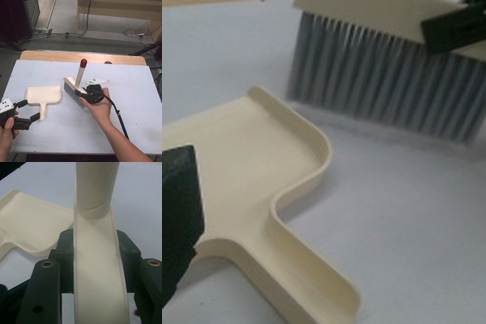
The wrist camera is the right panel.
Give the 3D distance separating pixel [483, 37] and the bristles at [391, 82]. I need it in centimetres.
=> 6.8
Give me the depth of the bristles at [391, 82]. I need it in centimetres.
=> 27.2
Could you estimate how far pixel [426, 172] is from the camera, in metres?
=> 0.281
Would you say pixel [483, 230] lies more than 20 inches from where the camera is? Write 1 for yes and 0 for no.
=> 0
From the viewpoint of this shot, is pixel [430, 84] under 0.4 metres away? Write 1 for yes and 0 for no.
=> 1
